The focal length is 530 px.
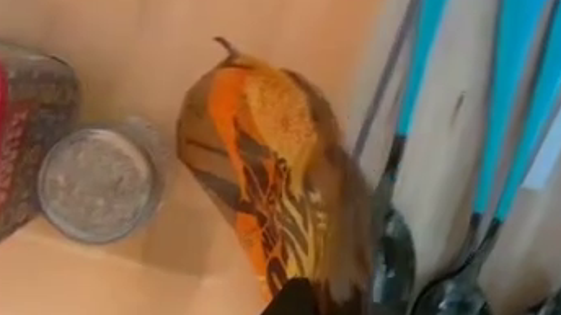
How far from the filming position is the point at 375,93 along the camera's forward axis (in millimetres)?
222

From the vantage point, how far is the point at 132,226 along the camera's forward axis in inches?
6.46

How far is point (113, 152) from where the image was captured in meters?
0.160

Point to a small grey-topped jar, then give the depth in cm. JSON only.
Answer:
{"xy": [98, 181], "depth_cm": 15.9}

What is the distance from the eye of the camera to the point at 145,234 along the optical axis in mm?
219

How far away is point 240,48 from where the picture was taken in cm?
21.4

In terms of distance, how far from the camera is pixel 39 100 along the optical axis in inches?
6.25

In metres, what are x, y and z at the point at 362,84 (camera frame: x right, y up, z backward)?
(0.034, 0.029, -0.221)

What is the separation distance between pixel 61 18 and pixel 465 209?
7.24 inches

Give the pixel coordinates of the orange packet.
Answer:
(310, 263)

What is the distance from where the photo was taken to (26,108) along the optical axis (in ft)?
0.491

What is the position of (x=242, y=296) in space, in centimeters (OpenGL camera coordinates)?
(-1.7, -6.1, -22.7)

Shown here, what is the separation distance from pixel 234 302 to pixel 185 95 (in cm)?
9.1

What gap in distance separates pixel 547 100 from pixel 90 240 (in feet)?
0.620

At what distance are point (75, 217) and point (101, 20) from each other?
0.086 m

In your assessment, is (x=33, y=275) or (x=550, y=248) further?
(x=550, y=248)

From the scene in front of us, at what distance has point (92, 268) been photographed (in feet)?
0.717
